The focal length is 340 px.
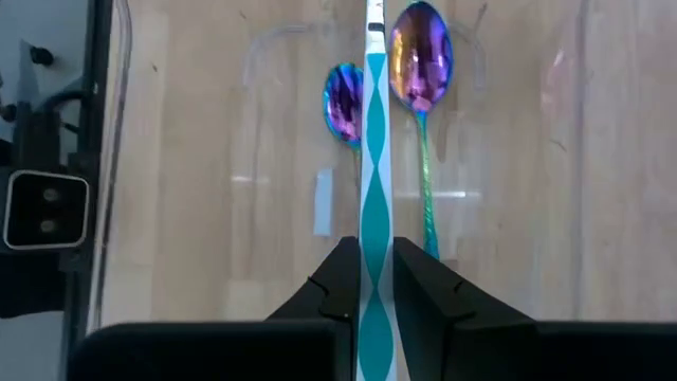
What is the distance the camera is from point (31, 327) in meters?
0.231

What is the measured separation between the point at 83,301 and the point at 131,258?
0.046 m

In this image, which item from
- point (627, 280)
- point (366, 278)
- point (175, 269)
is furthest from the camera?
point (175, 269)

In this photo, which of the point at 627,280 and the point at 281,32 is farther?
the point at 281,32

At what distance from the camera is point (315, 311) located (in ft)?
0.199

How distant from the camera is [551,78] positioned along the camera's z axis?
0.187m

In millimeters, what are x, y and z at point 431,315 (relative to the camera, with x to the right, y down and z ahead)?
(18, 25, 69)

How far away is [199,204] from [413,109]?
5.64 inches

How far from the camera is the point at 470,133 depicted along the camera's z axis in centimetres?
19.2

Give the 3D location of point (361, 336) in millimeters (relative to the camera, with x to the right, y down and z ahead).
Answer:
(6, 38, 91)

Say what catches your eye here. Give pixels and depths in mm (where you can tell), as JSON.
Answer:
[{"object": "teal-and-white utensil", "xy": [372, 159]}, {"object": "iridescent spoon", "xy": [421, 53], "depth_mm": 180}]

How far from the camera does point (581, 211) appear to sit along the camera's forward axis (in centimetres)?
17.9

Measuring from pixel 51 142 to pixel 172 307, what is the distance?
0.127 meters

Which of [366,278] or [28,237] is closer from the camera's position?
[366,278]

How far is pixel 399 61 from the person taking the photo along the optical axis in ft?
0.608

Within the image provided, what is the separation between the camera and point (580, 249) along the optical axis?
0.177 metres

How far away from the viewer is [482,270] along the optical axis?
0.607 ft

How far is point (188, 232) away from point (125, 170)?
0.208ft
